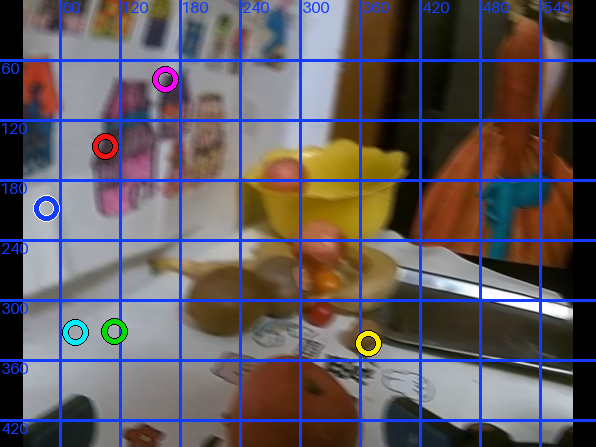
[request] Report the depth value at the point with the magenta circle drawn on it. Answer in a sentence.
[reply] Looking through the camera, the point with the magenta circle drawn on it is about 37 centimetres away.
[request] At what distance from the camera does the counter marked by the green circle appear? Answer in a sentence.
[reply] The counter marked by the green circle appears at a camera distance of 31 centimetres.
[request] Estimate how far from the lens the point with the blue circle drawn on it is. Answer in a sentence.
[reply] The distance from the camera to the point with the blue circle drawn on it is 27 centimetres.
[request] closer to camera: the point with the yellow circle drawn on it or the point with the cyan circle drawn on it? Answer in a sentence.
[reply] Looking at the point with the yellow circle drawn on it and the point with the cyan circle drawn on it, what sits nearer the lens is the point with the cyan circle drawn on it.
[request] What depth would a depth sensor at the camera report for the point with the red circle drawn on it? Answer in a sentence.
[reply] The point with the red circle drawn on it sits 32 centimetres from the camera.
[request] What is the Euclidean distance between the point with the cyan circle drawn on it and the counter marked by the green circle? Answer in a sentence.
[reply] The direct distance between the point with the cyan circle drawn on it and the counter marked by the green circle works out to 3 centimetres.
